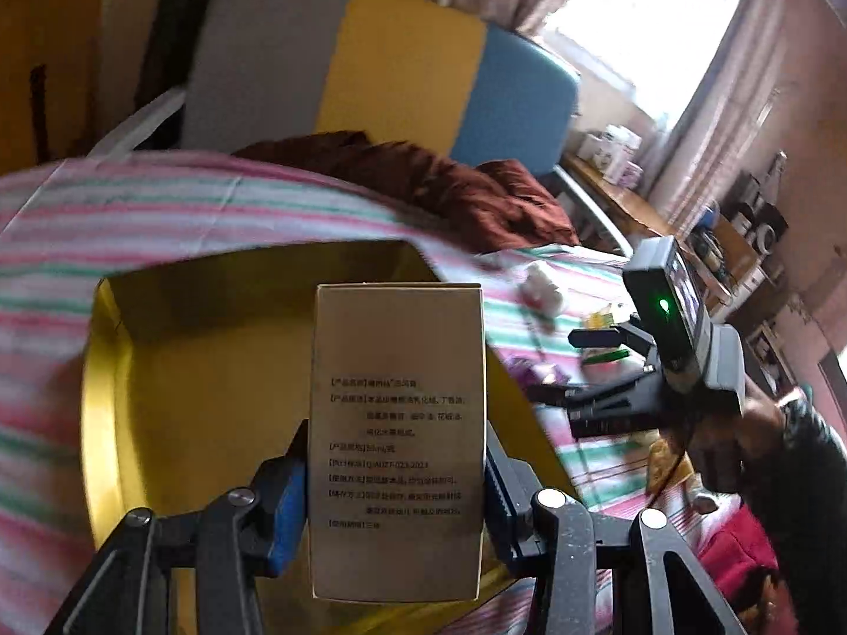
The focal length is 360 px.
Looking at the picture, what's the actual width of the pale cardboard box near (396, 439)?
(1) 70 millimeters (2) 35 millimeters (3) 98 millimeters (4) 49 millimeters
4
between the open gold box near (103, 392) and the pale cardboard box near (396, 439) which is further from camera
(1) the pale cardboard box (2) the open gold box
2
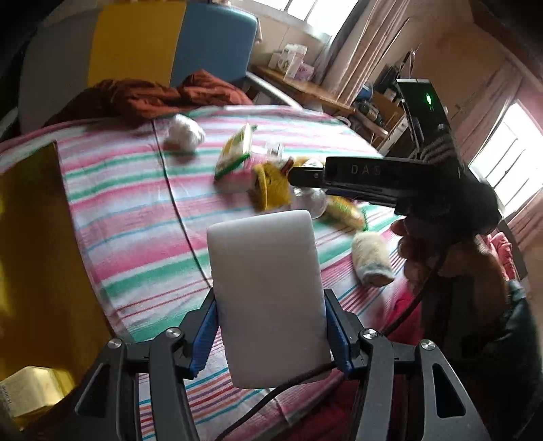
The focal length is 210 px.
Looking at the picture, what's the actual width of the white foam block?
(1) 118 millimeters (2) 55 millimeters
2
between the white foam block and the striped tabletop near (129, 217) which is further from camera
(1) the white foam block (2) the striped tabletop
2
